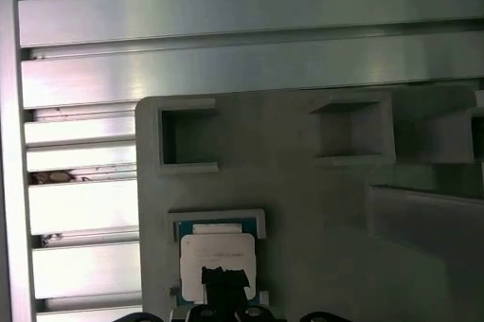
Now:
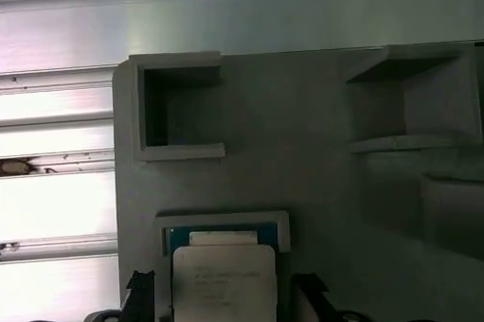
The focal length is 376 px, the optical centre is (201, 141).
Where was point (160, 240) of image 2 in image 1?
[171, 230]
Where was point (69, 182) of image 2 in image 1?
[101, 188]
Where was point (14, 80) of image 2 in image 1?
[58, 110]
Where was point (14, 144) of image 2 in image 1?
[60, 159]
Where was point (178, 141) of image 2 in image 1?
[183, 157]
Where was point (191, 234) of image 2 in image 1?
[194, 226]
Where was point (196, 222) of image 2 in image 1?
[198, 217]
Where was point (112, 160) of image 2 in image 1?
[132, 171]
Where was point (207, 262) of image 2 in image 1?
[205, 246]
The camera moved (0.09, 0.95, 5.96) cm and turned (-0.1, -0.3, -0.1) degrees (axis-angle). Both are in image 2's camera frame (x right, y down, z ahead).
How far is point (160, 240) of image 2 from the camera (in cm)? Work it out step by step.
In image 1: (171, 230)
Lens distortion: small
With the camera's turn undone = (171, 230) rotated by (0.1, 0.3, 0.1) degrees = (173, 229)
Shift in x = 173 - 160 = 13 px
Pixels from centre = 173 - 201 = -28 px
Depth = (focal length * move right - pixels from centre * move ahead) / shift = (376 * 0.09 - (-28) * 5.96) / 13 = (33.84 - (-166.88)) / 13 = 200.72 / 13 = 15.4 cm
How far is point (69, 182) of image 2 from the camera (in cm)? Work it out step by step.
In image 1: (101, 188)
Lens distortion: small
With the camera's turn undone = (101, 188) rotated by (0.1, 0.3, 0.1) degrees = (103, 187)
Shift in x = 103 - 69 = 34 px
Pixels from centre = 103 - 201 = -98 px
Depth = (focal length * move right - pixels from centre * move ahead) / shift = (376 * 0.09 - (-98) * 5.96) / 34 = (33.84 - (-584.08)) / 34 = 617.92 / 34 = 18.2 cm
